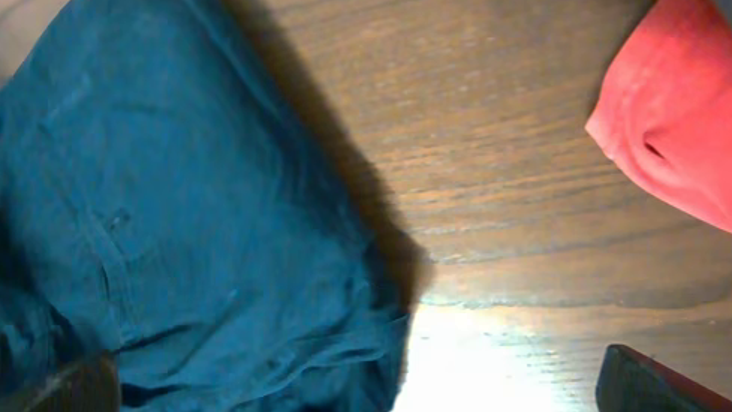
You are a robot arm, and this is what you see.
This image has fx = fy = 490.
### Compared with the spot at pixel [689, 122], is the spot at pixel [187, 155] closer to the camera?
A) No
B) Yes
A

### Find which of the spot at pixel [580, 304] and the spot at pixel [42, 234] lies farther from the camera.
A) the spot at pixel [580, 304]
B) the spot at pixel [42, 234]
B

### Say the depth of the spot at pixel [536, 197].
A) 16 inches
B) 10 inches
B

### Camera distance of the spot at pixel [189, 214]?
A) 10 inches
B) 22 inches
A

### Looking at this photo, what's the depth of the spot at pixel [437, 165]?
A) 11 inches
B) 38 inches
C) 16 inches
D) 25 inches
A

